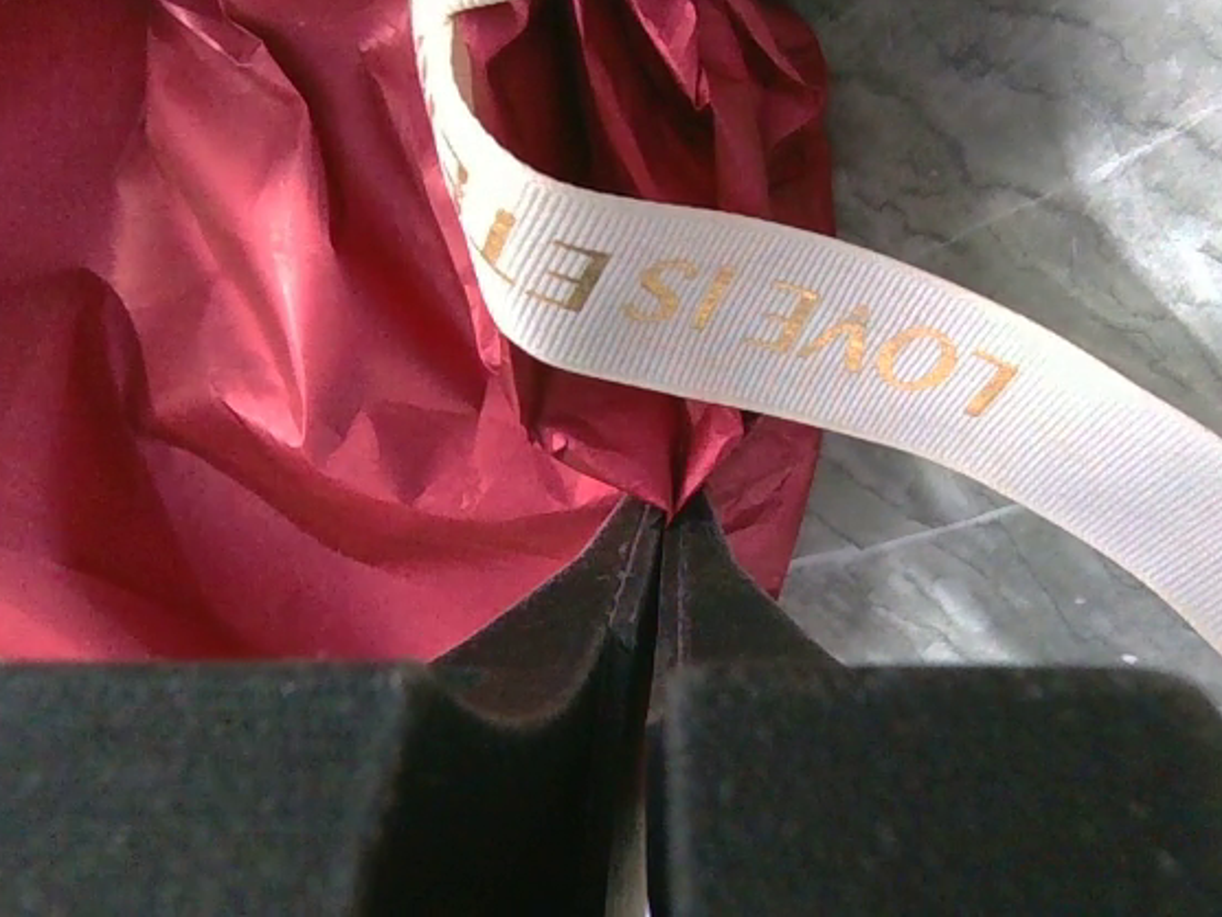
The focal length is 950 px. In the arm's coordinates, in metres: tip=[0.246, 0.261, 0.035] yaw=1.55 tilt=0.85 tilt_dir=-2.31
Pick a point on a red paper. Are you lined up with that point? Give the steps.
Red paper: at (198, 439)
Spot straight below the gripper: (764, 455)
Gap right in the picture ≈ -0.060 m
Gap up in the picture ≈ 0.009 m
Picture right, in the arm's axes = (cos(yaw), sin(yaw)) = (cos(1.55), sin(1.55)) = (0.021, 1.000)
Picture up, in the arm's axes = (-sin(yaw), cos(yaw)) = (-1.000, 0.021)
Move = gap right × picture right + gap up × picture up = -0.060 × (0.021, 1.000) + 0.009 × (-1.000, 0.021) = (-0.010, -0.060) m
Goal = tip + move = (0.246, 0.261) + (-0.010, -0.060) = (0.236, 0.201) m
Length of the move = √((-0.010)² + (-0.060)²) = 0.061 m
Lined up (within 0.02 m)? 0.061 ≥ 0.02, so no
